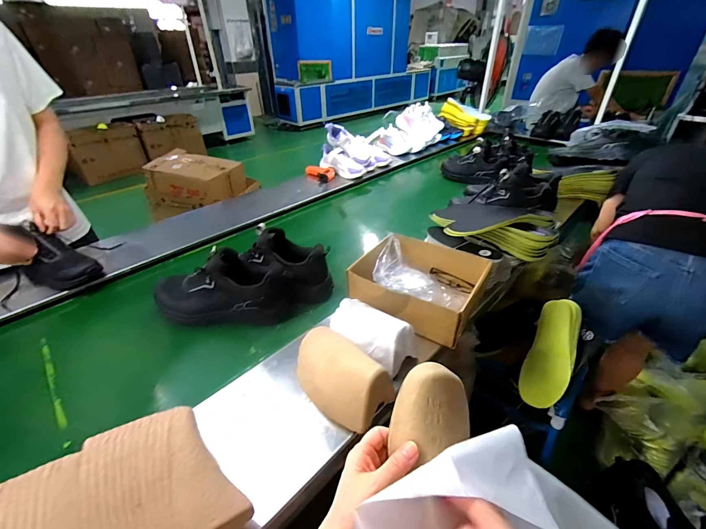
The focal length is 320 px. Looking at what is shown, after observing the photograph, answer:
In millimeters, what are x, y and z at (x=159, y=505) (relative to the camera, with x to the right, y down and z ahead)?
(-216, 270, 363)

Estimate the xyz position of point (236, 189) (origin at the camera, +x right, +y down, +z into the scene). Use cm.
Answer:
(-70.0, -45.5, 195.9)

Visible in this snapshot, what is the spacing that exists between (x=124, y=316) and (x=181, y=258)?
0.227 metres

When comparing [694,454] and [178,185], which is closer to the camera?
[694,454]

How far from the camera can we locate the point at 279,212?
3.921 feet

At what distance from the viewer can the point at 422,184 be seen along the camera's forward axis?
5.776ft

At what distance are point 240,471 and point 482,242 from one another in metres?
0.705

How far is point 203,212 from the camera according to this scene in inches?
54.48

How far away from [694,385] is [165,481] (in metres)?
1.584

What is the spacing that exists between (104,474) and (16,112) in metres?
0.939

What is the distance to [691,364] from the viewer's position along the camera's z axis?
4.123ft

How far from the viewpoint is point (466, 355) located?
0.803 meters

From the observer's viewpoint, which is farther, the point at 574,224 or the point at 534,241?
the point at 574,224

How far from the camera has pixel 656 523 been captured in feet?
2.863

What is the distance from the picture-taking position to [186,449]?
0.406 metres

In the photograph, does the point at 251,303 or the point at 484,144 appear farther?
the point at 484,144

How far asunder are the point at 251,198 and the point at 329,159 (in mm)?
384

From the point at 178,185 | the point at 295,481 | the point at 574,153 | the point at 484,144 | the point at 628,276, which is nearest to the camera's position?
the point at 295,481

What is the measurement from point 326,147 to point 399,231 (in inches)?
26.45

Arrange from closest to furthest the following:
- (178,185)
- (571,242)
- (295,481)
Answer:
(295,481) → (178,185) → (571,242)

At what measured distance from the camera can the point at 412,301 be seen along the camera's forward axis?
652mm

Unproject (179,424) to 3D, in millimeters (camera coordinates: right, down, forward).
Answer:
(-229, 212, 430)

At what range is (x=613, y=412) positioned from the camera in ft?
3.626
